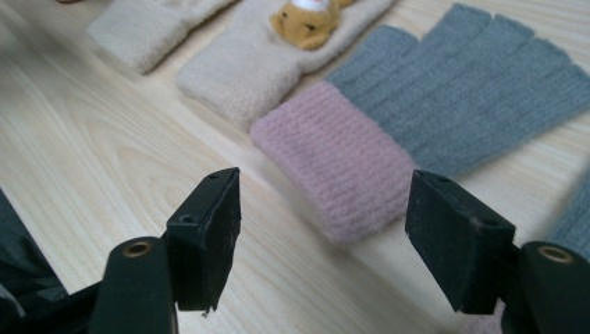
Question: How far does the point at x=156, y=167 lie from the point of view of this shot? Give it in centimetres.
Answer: 18.3 cm.

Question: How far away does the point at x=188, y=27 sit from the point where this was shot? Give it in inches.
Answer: 8.9 in.

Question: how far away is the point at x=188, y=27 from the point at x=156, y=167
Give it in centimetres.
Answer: 11.4 cm.

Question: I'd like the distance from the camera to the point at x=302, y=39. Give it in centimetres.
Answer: 18.3 cm.

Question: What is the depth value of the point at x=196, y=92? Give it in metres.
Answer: 0.186 m.

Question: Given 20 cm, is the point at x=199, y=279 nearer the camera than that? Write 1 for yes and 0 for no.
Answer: 1

